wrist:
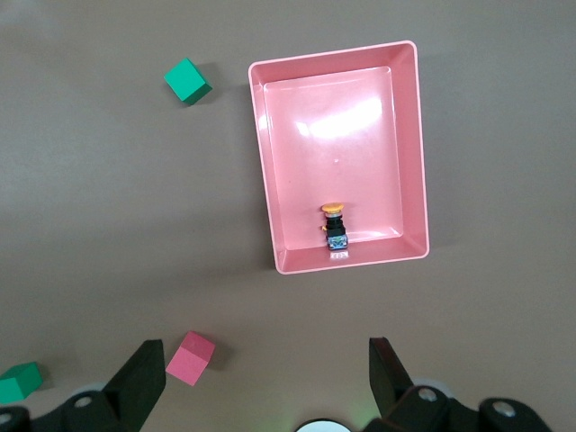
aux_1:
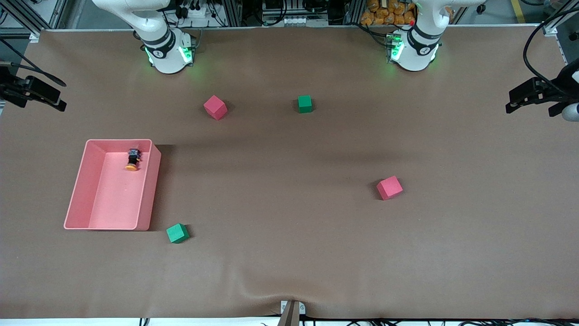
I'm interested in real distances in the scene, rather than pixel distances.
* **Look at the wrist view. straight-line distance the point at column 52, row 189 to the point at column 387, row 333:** 69.2 centimetres.
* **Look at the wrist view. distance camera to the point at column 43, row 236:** 66.3 centimetres.
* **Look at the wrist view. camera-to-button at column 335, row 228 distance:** 61.2 centimetres.
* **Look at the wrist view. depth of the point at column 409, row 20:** 56.5 centimetres.
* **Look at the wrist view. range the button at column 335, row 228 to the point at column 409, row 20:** 36.4 centimetres.
